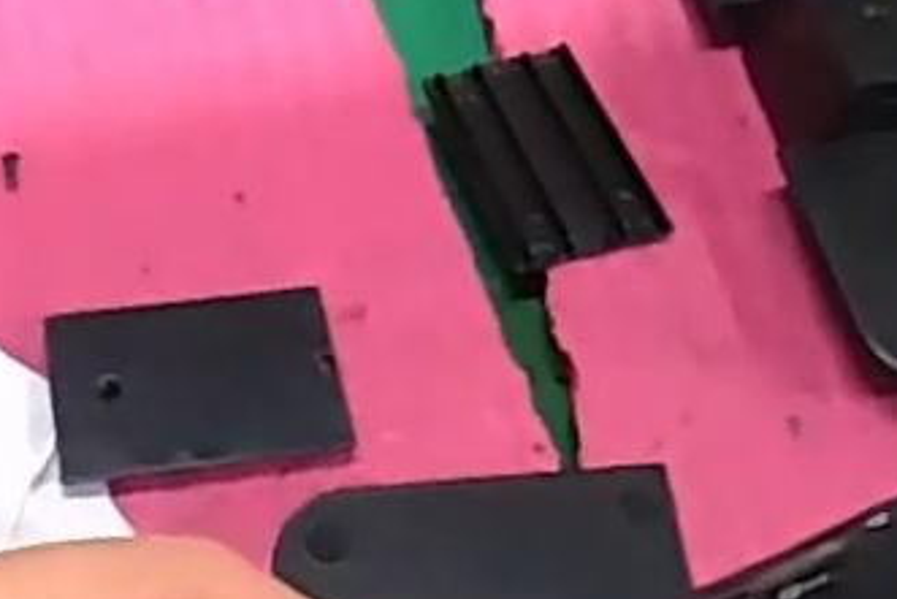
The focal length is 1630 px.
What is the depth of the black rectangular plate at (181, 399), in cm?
31.3
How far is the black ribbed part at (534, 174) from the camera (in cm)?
35.3
